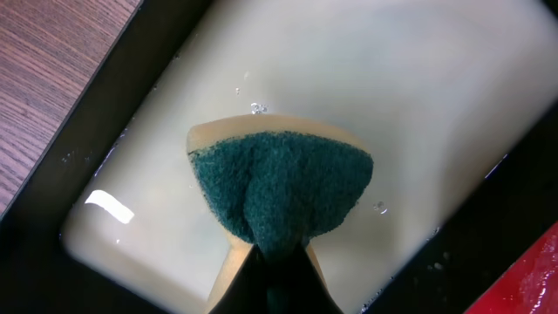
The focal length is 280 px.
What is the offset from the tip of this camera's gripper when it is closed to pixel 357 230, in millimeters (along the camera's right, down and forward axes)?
(46, 8, 67)

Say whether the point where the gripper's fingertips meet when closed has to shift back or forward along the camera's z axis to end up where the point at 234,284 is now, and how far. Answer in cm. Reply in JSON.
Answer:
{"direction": "back", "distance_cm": 2.9}

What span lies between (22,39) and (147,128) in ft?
0.231

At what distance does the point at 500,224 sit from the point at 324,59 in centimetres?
12.1

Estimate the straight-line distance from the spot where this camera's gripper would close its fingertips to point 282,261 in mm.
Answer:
13

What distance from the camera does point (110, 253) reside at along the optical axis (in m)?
0.154

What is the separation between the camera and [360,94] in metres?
0.146

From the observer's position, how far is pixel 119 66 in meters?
0.105

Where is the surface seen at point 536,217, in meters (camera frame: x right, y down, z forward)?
(0.120, 0.028, 0.131)

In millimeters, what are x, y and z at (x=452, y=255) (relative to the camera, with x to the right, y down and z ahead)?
(93, 52, 150)

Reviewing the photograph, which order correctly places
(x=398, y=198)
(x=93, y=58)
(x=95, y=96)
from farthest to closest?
1. (x=398, y=198)
2. (x=93, y=58)
3. (x=95, y=96)

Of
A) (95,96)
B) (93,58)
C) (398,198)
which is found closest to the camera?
(95,96)

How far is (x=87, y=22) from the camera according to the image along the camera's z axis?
0.134 metres

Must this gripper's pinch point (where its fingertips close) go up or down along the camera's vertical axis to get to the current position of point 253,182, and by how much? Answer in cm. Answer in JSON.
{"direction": "up", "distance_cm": 2.6}

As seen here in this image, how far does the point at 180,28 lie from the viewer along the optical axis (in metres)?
0.124

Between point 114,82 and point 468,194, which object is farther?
point 468,194

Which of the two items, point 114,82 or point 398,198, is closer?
point 114,82

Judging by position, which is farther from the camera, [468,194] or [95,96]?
[468,194]

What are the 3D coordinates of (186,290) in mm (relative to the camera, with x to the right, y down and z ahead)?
(-54, 77, 163)

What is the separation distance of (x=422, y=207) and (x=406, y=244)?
24 mm

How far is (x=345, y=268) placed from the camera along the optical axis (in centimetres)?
16.7

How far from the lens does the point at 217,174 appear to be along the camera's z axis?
85mm

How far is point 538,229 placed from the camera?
12.8 cm

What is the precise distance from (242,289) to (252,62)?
0.352ft

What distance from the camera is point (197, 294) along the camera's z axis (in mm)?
165

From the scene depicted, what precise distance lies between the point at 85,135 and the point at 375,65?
5.39 inches

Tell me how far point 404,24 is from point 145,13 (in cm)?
11.8
